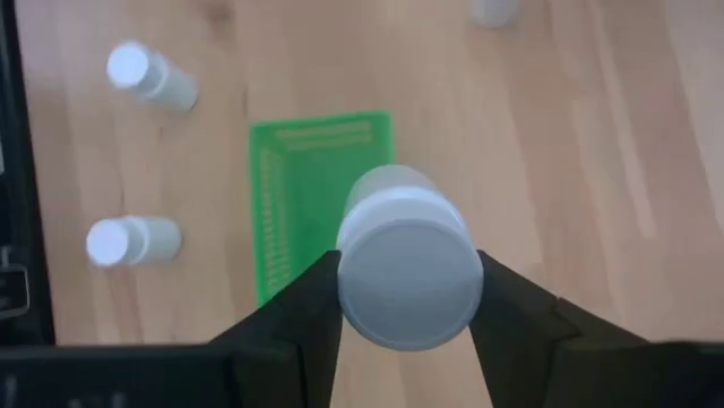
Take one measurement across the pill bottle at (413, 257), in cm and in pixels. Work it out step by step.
Physical size ≈ 3.3 cm
Edge pixels: (339, 261), (478, 254)
Size in the image = sqrt((478 - 339)^2 + (261 - 254)^2) = 139 px
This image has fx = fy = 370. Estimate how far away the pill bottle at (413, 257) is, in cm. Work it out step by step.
Distance = focal length * physical size / size in the image = 370 * 3.3 / 139 = 8.8 cm
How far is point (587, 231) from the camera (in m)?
0.314
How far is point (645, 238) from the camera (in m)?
0.308
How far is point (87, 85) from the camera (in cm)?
36.9
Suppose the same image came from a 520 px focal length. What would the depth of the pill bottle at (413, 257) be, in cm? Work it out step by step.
Distance = focal length * physical size / size in the image = 520 * 3.3 / 139 = 12.3 cm
